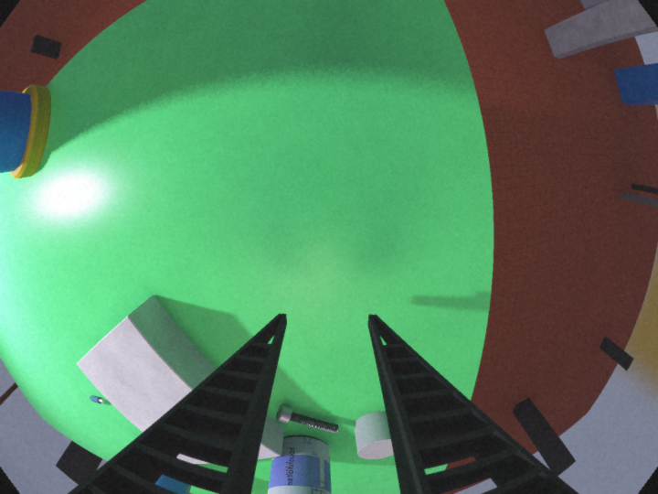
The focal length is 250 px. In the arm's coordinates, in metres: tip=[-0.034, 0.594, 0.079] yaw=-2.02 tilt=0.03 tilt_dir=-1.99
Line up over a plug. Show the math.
Plug: pixel (97, 399)
Where the gripper would land: (325, 288)
Gap right in the image: about -0.288 m
Gap up in the image: about -0.174 m
Image right, in the arm's axes = (cos(yaw), sin(yaw)) = (cos(-2.02), sin(-2.02)) = (-0.434, -0.901)
Image up, in the arm's axes = (-sin(yaw), cos(yaw)) = (0.901, -0.434)
Move = gap right * image right + gap up * image up = -0.288 * (-0.434, -0.901) + (-0.174) * (0.901, -0.434) = (-0.032, 0.335) m
Goal = tip + move = (-0.034, 0.594) + (-0.032, 0.335) = (-0.066, 0.929) m
Distance to move = sqrt((-0.032)^2 + 0.335^2) = 0.337 m
Lined up before the move (within 0.02 m)? 0.337 >= 0.02, so no
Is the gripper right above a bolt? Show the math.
Bolt: pixel (288, 414)
Where the gripper would land: (325, 288)
Gap right in the image: about -0.027 m
Gap up in the image: about -0.101 m
Image right, in the arm's axes = (cos(yaw), sin(yaw)) = (cos(-2.02), sin(-2.02)) = (-0.434, -0.901)
Image up, in the arm's axes = (-sin(yaw), cos(yaw)) = (0.901, -0.434)
Move = gap right * image right + gap up * image up = -0.027 * (-0.434, -0.901) + (-0.101) * (0.901, -0.434) = (-0.079, 0.068) m
Goal = tip + move = (-0.034, 0.594) + (-0.079, 0.068) = (-0.113, 0.662) m
Distance to move = sqrt((-0.079)^2 + 0.068^2) = 0.104 m
Lined up (within 0.02 m)? 0.104 >= 0.02, so no
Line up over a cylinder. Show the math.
Cylinder: pixel (373, 436)
Where the gripper would land: (325, 288)
Gap right in the image: about 0.036 m
Gap up in the image: about -0.118 m
Image right, in the arm's axes = (cos(yaw), sin(yaw)) = (cos(-2.02), sin(-2.02)) = (-0.434, -0.901)
Image up, in the arm's axes = (-sin(yaw), cos(yaw)) = (0.901, -0.434)
Move = gap right * image right + gap up * image up = 0.036 * (-0.434, -0.901) + (-0.118) * (0.901, -0.434) = (-0.122, 0.019) m
Goal = tip + move = (-0.034, 0.594) + (-0.122, 0.019) = (-0.156, 0.613) m
Distance to move = sqrt((-0.122)^2 + 0.019^2) = 0.123 m
Lined up before the move (within 0.02 m)? 0.123 >= 0.02, so no
